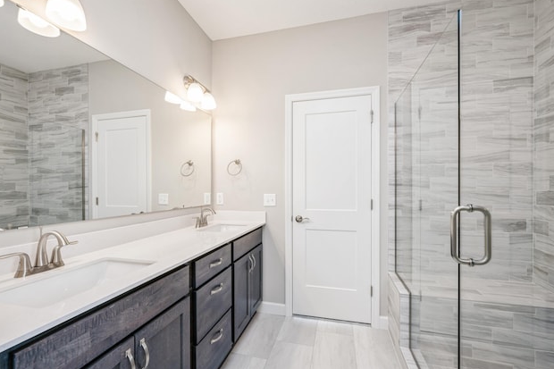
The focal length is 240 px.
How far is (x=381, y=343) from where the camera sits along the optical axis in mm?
1903

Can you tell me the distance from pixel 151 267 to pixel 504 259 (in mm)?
2263

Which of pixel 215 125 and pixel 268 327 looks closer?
pixel 268 327

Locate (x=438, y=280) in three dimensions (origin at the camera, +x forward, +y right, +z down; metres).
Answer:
(1.43, 0.97, 0.58)

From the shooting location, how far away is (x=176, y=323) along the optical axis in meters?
1.14

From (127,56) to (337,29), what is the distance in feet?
5.83

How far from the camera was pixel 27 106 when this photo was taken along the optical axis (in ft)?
3.46

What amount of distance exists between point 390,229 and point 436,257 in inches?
24.6

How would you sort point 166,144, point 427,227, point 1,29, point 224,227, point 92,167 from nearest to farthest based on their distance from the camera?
point 1,29
point 92,167
point 427,227
point 166,144
point 224,227

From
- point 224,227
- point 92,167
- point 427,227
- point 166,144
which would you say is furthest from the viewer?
point 224,227

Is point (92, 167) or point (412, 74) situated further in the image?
point (412, 74)

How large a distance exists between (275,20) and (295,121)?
942 mm

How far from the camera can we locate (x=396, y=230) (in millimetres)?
2098

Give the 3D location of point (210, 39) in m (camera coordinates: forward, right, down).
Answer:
(2.53, -0.70, -1.53)

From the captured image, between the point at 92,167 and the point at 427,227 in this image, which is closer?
the point at 92,167

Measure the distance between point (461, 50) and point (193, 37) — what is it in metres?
2.13

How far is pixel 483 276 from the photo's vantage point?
1.47 m

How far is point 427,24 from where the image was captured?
2059mm

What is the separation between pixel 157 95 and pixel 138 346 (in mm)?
1621

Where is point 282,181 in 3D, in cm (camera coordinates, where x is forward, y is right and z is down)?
(234, 6, -3)

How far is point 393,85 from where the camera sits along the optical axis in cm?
210

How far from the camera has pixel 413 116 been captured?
1.82 m

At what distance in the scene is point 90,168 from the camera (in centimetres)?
133
